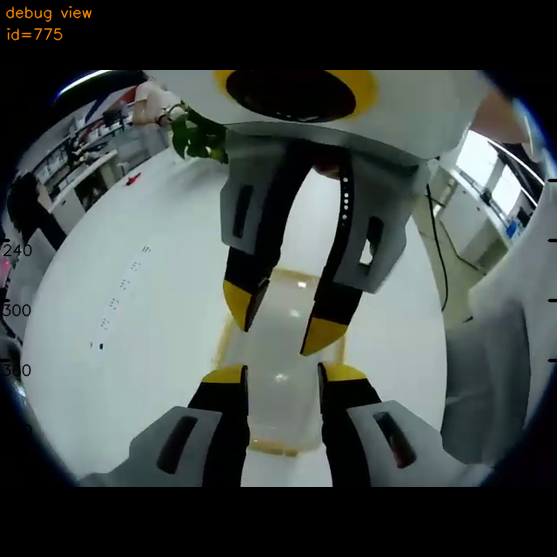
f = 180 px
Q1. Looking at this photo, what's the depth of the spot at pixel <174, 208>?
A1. 0.36 m

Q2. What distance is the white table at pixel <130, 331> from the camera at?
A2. 0.20 m

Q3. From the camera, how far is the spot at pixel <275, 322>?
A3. 0.24 m

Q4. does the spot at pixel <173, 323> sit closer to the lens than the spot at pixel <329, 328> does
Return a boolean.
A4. False

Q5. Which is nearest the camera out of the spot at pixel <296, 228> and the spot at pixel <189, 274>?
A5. The spot at pixel <189, 274>

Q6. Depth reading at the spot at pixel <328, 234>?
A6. 0.34 m

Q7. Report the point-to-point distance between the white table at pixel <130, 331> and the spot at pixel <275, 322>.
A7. 0.23 m

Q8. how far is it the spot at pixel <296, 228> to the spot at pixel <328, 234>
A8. 0.06 m

